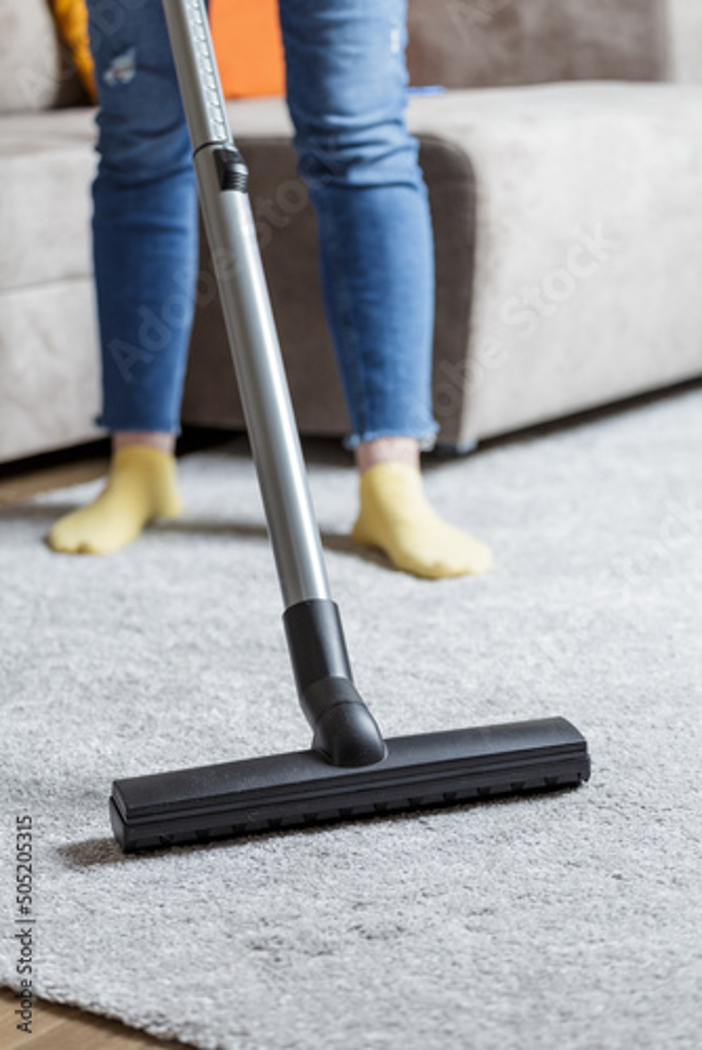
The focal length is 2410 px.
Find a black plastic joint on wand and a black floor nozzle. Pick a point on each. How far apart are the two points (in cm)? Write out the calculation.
Black plastic joint on wand: pixel (331, 687), depth ≈ 192.1 cm
Black floor nozzle: pixel (345, 786), depth ≈ 187.9 cm
Difference across the image ≈ 7.5 cm
Depth difference = 192.1 - 187.9 = 4.2 cm
Total distance = sqrt(difference across the image^2 + depth difference^2) = sqrt(7.5^2 + 4.2^2) = 8.6 cm
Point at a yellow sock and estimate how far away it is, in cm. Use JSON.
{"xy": [413, 526], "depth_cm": 270.9}
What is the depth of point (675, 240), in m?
3.575
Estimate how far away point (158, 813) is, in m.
1.843
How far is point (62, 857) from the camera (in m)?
1.875
